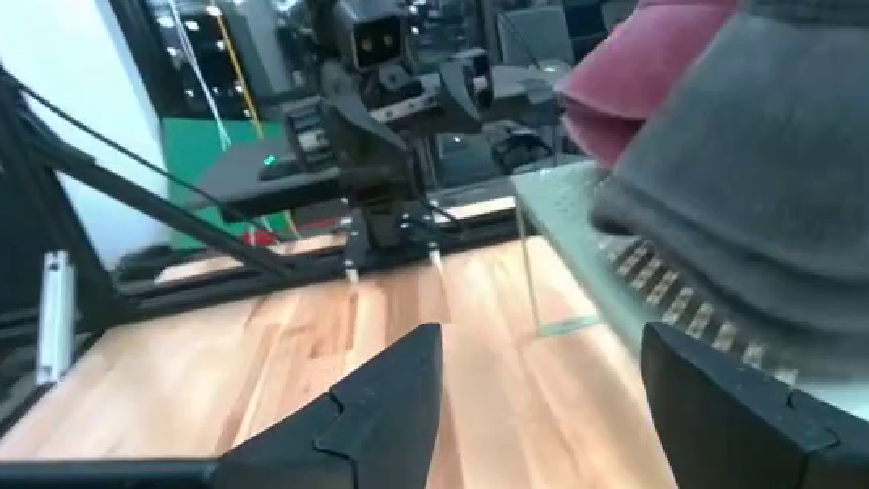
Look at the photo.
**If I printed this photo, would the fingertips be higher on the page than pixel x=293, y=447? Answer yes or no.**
yes

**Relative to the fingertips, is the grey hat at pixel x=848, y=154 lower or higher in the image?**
higher

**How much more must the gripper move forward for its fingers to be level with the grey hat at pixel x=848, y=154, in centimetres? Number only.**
7.2

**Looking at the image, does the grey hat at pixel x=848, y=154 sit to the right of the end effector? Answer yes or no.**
yes

